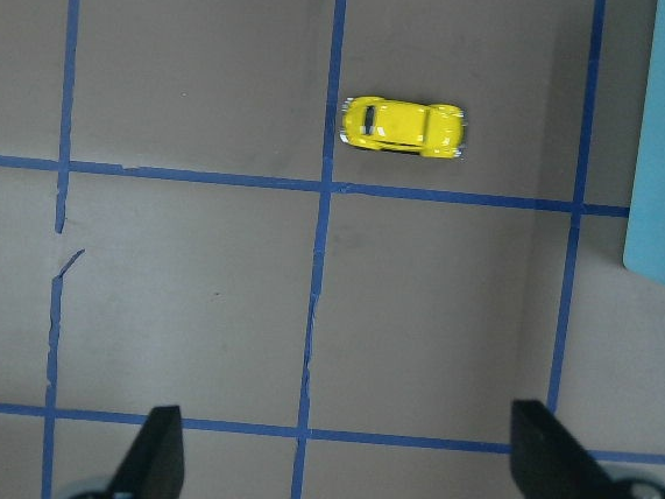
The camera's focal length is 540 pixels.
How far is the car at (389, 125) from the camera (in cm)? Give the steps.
True size ≈ 11.2 cm
Opposite edges: (342, 120), (464, 133)
Apparent size = sqrt((464 - 342)^2 + (133 - 120)^2) = 123 px
Distance from the camera = focal length * true size / apparent size = 540 * 11.2 / 123 = 49.2 cm
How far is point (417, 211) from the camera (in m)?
0.51
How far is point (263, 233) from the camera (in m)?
0.51
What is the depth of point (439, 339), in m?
0.52
